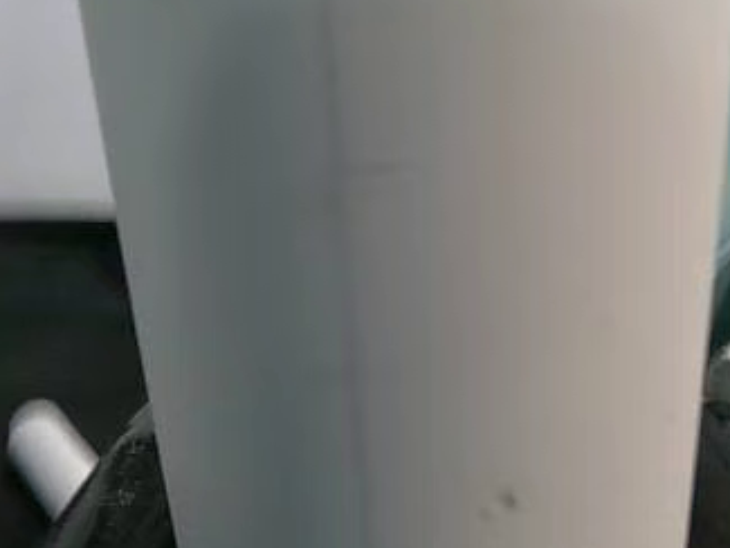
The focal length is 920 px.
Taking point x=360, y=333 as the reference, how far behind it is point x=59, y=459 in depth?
33.8 cm.
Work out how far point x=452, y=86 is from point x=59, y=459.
38.1 cm.
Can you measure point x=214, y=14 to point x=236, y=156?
0.9 cm.
